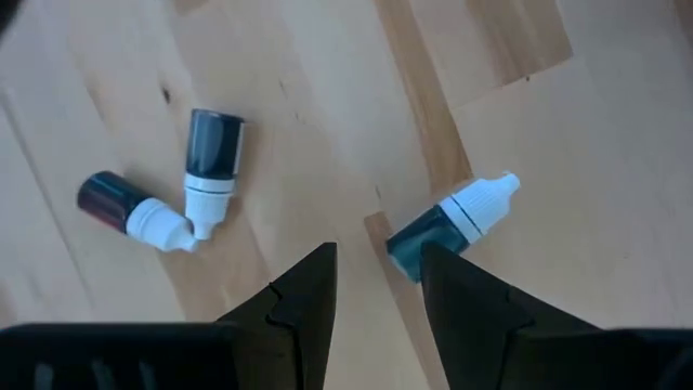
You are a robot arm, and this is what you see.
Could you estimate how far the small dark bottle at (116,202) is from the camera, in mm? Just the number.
133
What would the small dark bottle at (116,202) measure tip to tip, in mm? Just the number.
51
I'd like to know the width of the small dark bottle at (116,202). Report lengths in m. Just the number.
0.017
